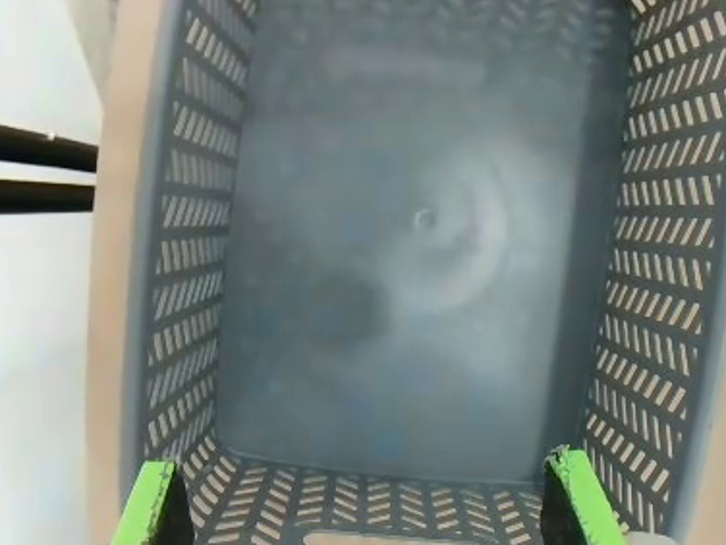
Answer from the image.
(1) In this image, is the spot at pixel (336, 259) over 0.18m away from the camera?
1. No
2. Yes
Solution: 2. Yes
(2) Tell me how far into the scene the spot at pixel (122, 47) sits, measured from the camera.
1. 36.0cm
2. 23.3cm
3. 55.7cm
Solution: 1. 36.0cm
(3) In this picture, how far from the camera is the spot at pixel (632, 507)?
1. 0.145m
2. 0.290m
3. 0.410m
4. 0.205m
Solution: 2. 0.290m
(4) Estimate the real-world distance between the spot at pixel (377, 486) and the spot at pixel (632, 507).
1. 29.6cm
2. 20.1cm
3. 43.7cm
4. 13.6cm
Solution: 4. 13.6cm
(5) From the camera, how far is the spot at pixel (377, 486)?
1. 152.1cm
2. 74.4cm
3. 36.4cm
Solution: 3. 36.4cm
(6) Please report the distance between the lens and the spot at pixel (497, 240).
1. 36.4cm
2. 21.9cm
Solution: 1. 36.4cm
